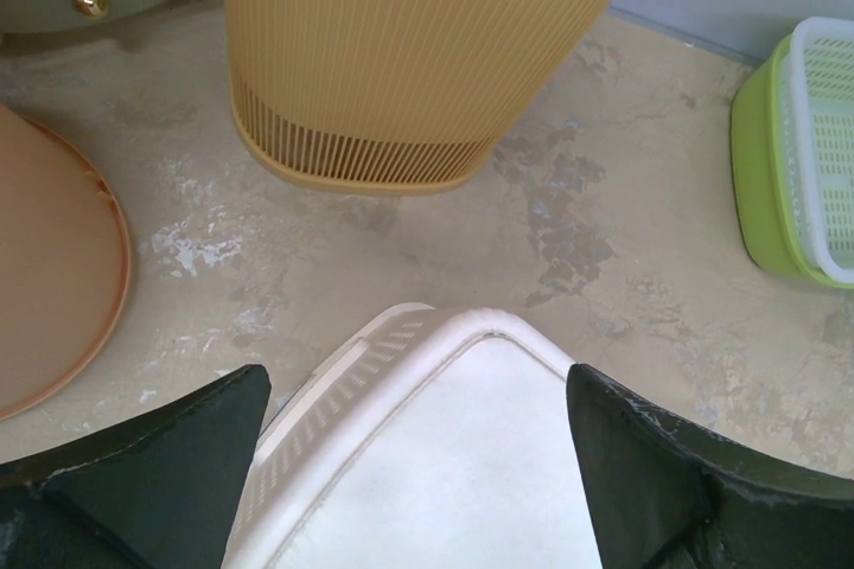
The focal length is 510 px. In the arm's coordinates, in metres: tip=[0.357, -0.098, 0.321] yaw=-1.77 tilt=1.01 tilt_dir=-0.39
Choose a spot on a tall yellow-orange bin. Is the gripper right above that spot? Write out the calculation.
Tall yellow-orange bin: at (383, 85)
Spot straight below the gripper: (331, 365)
Gap right in the picture ≈ 0.009 m
Gap up in the picture ≈ 0.162 m
Picture right, in the arm's axes = (cos(yaw), sin(yaw)) = (cos(-1.77), sin(-1.77)) = (-0.198, -0.980)
Picture up, in the arm's axes = (-sin(yaw), cos(yaw)) = (0.980, -0.198)
Move = gap right × picture right + gap up × picture up = 0.009 × (-0.198, -0.980) + 0.162 × (0.980, -0.198) = (0.157, -0.041) m
New position = tip + move = (0.357, -0.098) + (0.157, -0.041) = (0.514, -0.139) m
Distance to move = √(0.157² + (-0.041)²) = 0.162 m
Lined up (within 0.02 m)? 0.162 ≥ 0.02, so no
